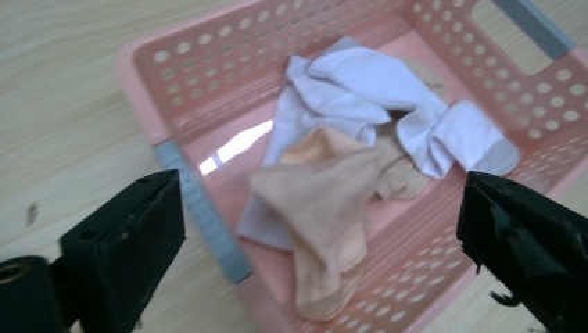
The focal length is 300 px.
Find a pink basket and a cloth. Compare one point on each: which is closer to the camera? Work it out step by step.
Pink basket: pixel (203, 68), depth ≈ 21.6 cm
Cloth: pixel (316, 203), depth ≈ 17.9 cm
Comparison: 17.9 < 21.6
Closer to the camera: cloth
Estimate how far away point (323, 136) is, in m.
0.22
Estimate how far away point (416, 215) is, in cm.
24.8
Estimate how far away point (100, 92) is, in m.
0.25
